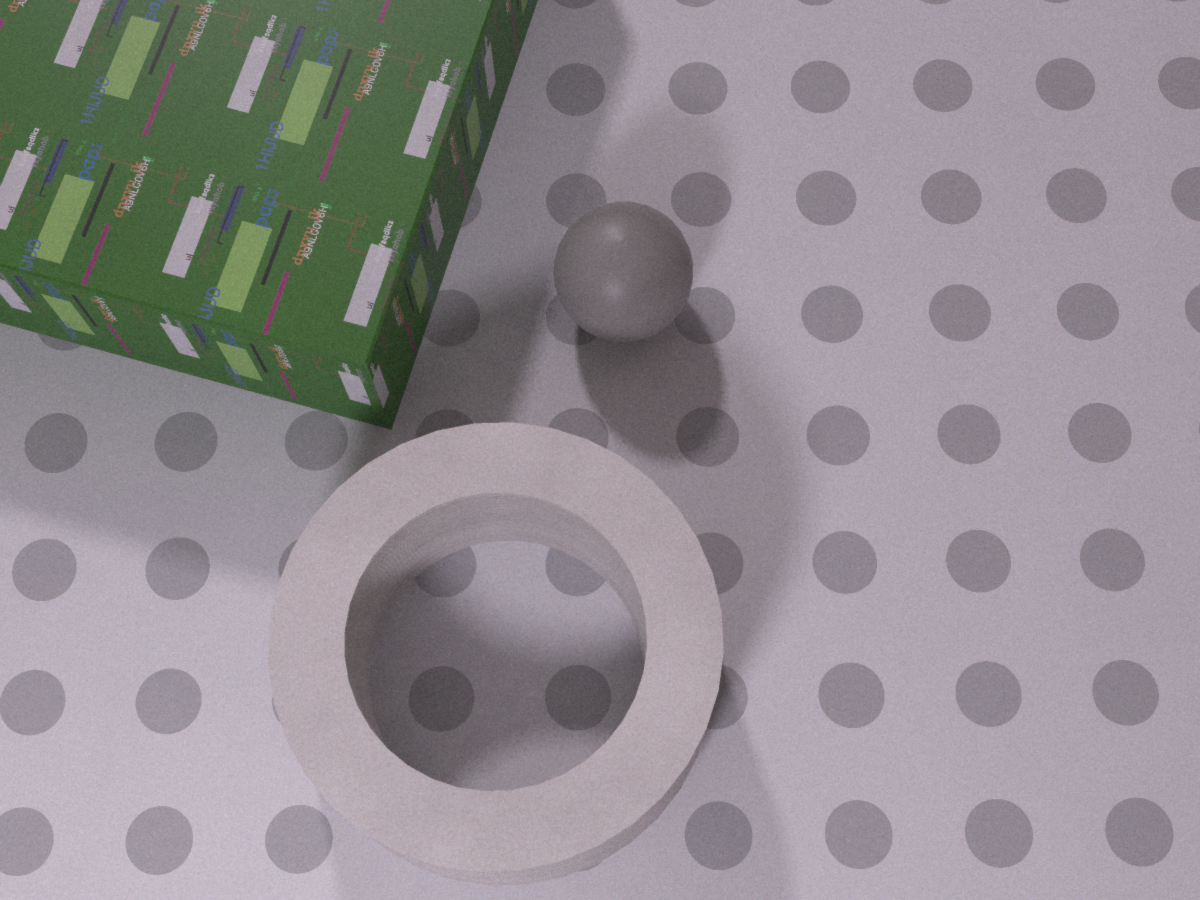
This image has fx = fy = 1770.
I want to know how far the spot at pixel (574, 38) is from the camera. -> Roughly 551 millimetres.
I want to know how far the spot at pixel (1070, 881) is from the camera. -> Roughly 472 millimetres.
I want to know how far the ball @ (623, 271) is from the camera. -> Roughly 485 millimetres.
